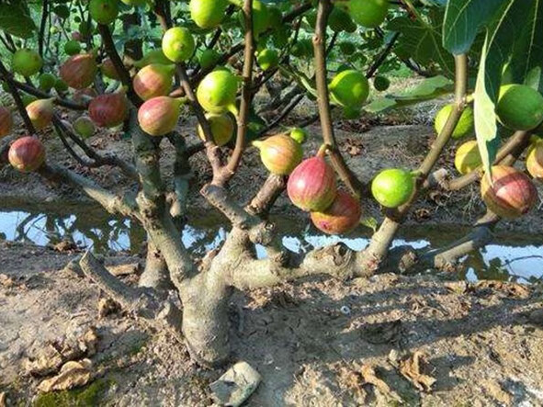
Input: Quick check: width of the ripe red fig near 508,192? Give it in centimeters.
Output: 4.6 cm
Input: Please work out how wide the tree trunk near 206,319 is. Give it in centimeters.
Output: 4.8 cm
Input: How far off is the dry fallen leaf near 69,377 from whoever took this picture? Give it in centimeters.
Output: 88.7 cm
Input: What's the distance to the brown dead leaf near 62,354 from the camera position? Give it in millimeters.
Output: 920 mm
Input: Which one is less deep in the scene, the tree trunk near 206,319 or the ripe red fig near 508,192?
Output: the ripe red fig
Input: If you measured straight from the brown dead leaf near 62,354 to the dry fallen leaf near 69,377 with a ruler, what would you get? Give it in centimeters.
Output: 3.8 cm
